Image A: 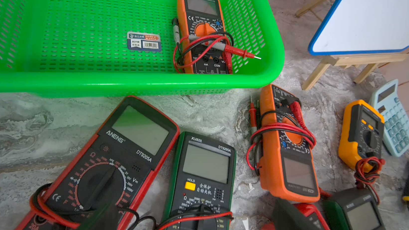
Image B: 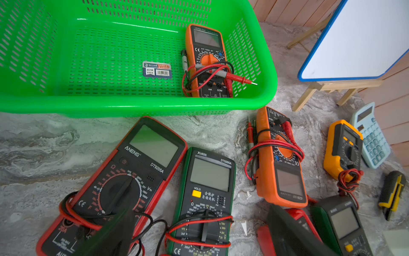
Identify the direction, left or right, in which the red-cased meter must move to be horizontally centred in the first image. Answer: Left
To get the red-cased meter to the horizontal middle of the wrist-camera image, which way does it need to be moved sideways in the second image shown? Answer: Left
